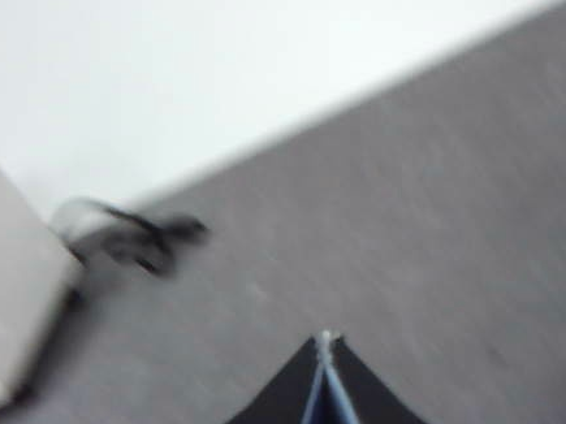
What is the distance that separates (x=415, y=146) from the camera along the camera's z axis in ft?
1.91

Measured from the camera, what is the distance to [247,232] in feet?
1.97

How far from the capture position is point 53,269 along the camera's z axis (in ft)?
2.00

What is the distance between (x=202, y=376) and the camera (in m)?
0.43

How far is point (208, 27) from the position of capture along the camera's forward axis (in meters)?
0.75

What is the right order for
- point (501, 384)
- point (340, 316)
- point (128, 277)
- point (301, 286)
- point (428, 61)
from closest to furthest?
point (501, 384) → point (340, 316) → point (301, 286) → point (128, 277) → point (428, 61)

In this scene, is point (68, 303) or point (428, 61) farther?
point (428, 61)

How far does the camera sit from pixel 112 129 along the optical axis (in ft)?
2.65

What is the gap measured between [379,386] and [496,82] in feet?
1.92

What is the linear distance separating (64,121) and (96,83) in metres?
0.07

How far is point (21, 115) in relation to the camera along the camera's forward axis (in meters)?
0.80

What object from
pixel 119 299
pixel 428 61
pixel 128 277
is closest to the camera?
pixel 119 299

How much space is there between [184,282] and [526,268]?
1.083 feet

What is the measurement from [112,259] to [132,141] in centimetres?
18.4

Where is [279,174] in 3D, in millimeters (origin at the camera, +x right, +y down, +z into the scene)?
(-4, -43, 691)

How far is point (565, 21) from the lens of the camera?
66.7 centimetres

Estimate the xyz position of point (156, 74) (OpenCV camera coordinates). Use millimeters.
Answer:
(-160, -175, 774)

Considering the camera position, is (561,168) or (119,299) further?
(119,299)

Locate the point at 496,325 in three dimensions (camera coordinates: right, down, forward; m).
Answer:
(0.125, 0.067, 0.334)

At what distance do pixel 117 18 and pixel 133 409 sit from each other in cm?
49.4

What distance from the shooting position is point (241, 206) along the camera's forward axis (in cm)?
66.5

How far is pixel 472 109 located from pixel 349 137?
151 millimetres

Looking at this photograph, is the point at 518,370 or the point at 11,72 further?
the point at 11,72
